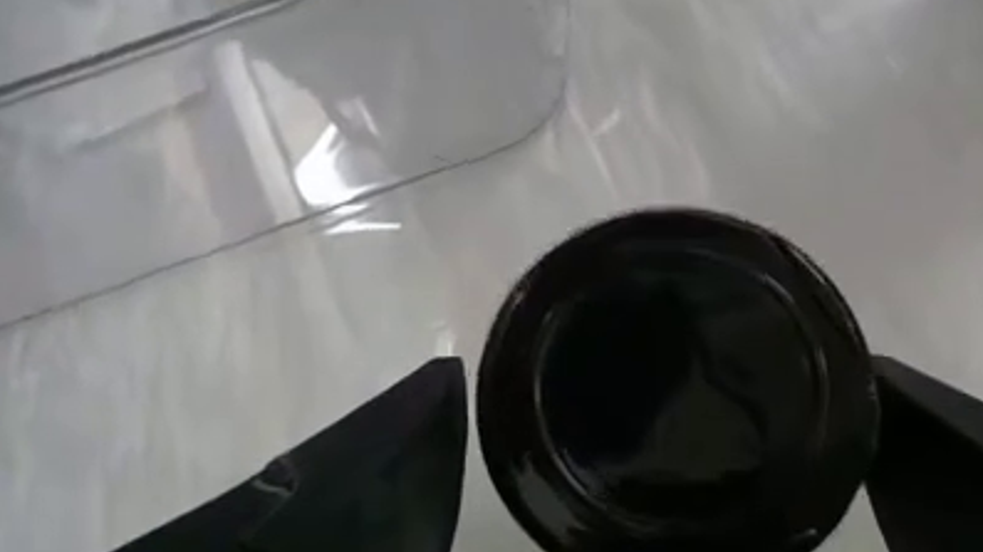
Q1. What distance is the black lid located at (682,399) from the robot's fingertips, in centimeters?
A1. 2.1 cm.

